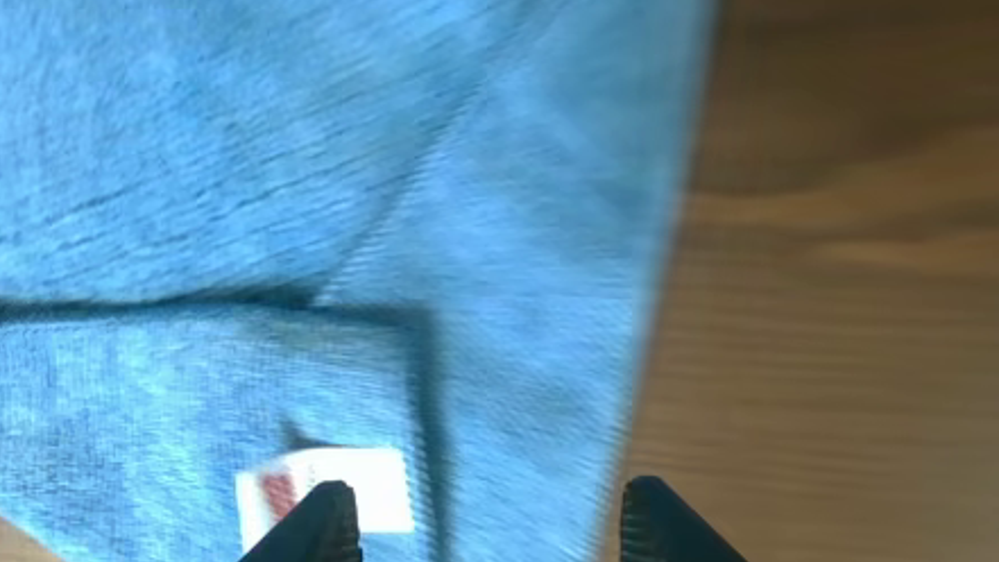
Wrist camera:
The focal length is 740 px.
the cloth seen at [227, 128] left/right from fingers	Left: 6 cm
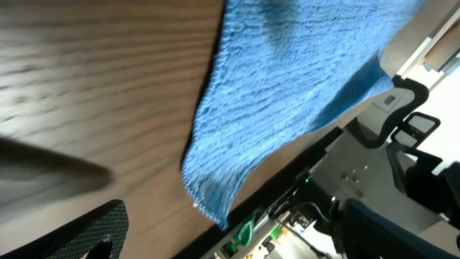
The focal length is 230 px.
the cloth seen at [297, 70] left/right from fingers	Right: 4 cm
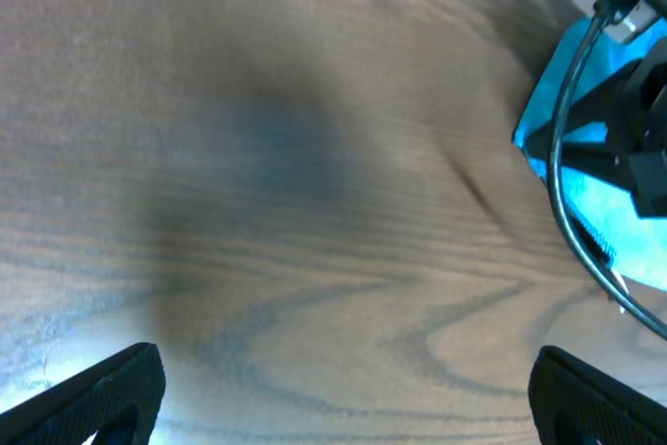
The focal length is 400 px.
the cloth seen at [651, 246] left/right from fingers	Right: 24 cm
